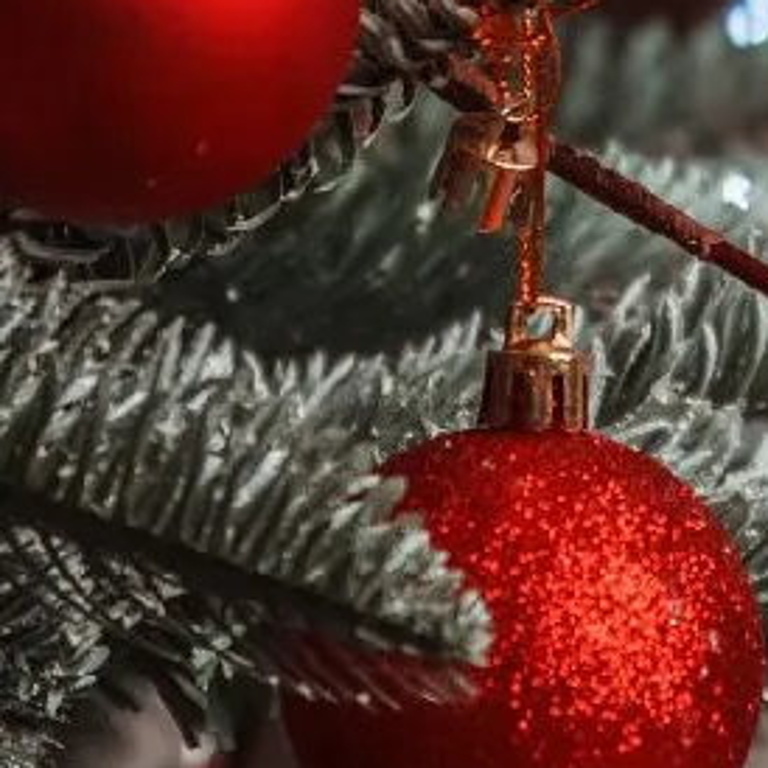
Prompt: Measured side to side, is the ornament metal cap at (536,371) larger than 3 centimeters?
A) Yes
B) No
Response: B)

Prompt: Taking depth into account, what's the distance between the large red bauble at (553,676) and the ornament metal cap at (536,371)?
A) 13 centimeters
B) 8 centimeters
C) 5 centimeters
Response: C)

Prompt: Find the distance between the large red bauble at (553,676) and the camera.
A) 31 centimeters
B) 70 centimeters
C) 21 centimeters
D) 47 centimeters
Response: D)

